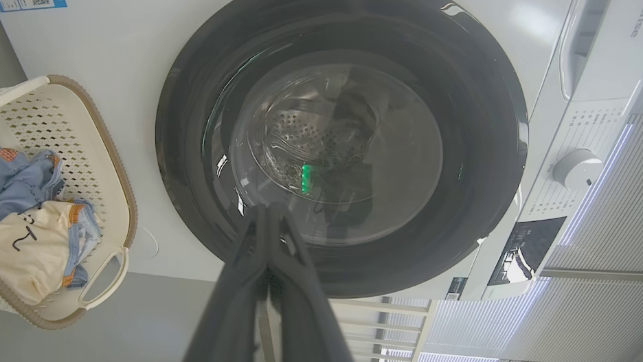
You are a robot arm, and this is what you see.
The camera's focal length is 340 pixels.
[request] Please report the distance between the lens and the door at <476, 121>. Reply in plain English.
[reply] 41.3 centimeters, roughly.
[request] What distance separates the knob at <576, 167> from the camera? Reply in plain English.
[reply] About 46.2 centimeters from the camera.
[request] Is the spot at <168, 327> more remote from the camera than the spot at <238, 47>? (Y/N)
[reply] Y
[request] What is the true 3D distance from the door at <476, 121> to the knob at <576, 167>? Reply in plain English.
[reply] Roughly 15.6 centimeters in a straight line.
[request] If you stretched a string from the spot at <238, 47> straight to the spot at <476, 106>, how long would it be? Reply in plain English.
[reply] Looks like 27.3 centimeters.
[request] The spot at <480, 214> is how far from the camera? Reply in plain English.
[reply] I'd estimate 47.5 centimeters.
